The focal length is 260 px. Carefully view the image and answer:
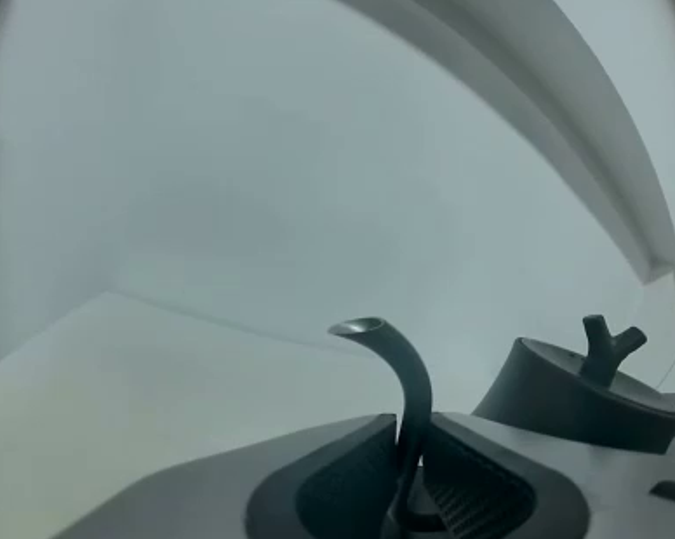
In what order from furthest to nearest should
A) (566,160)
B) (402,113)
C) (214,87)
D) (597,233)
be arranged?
1. (597,233)
2. (566,160)
3. (402,113)
4. (214,87)

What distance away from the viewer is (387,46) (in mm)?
375

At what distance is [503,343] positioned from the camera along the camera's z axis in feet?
1.844

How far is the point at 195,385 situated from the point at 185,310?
0.160 metres

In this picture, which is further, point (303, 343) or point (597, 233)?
point (597, 233)

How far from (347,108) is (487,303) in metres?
0.486

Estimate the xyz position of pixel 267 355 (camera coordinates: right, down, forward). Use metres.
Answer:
(-0.108, 0.126, 0.389)

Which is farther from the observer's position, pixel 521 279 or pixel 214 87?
pixel 521 279

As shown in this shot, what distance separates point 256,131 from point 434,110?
29.9cm

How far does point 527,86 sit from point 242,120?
1.934ft

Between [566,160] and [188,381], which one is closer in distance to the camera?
[188,381]

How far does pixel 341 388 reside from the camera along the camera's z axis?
37.1 centimetres

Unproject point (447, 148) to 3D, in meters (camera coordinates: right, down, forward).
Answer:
(0.193, -0.228, 0.432)

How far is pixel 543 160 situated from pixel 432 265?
393 millimetres

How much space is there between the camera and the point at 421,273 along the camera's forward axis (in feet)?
1.552

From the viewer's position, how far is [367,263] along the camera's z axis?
450mm

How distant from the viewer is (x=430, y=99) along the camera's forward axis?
407 millimetres

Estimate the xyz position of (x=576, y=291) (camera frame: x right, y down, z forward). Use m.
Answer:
(0.728, 0.059, 0.591)

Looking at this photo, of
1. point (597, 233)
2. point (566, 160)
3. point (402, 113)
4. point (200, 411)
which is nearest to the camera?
point (200, 411)

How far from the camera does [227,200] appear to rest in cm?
39.0

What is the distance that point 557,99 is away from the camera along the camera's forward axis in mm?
430

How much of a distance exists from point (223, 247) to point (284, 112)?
220 mm

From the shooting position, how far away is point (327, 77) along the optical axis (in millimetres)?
374
